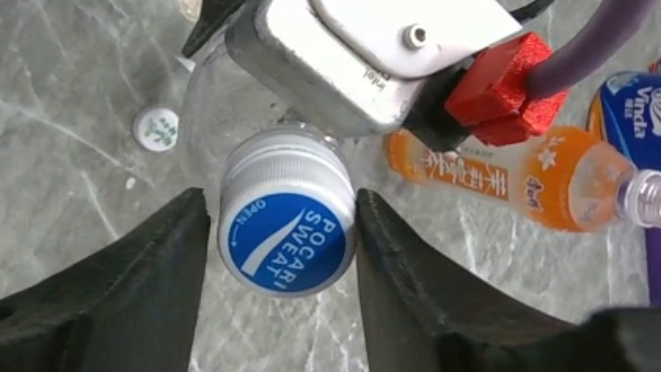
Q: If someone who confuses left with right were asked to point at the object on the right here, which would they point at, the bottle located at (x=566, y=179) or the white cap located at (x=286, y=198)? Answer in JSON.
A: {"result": "the white cap"}
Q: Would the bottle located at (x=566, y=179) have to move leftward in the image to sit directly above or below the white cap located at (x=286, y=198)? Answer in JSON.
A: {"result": "yes"}
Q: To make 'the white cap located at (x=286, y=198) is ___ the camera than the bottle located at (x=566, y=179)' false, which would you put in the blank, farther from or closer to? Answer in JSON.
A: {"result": "farther from"}
